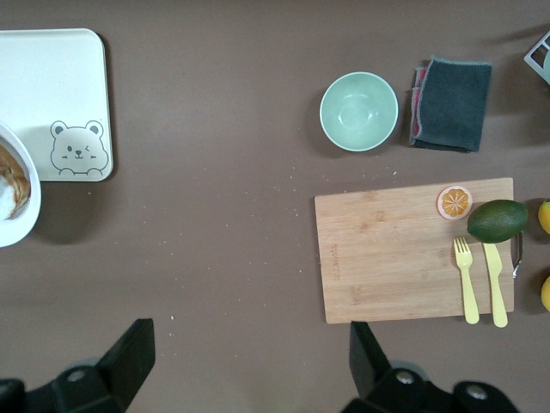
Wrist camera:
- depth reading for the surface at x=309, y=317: 24.8 in
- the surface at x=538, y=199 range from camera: 21.9 in
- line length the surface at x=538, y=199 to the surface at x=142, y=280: 28.8 in
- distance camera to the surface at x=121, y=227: 25.1 in
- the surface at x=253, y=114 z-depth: 22.9 in
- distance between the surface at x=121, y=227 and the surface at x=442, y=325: 24.8 in
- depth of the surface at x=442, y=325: 23.9 in
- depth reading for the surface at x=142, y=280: 25.6 in
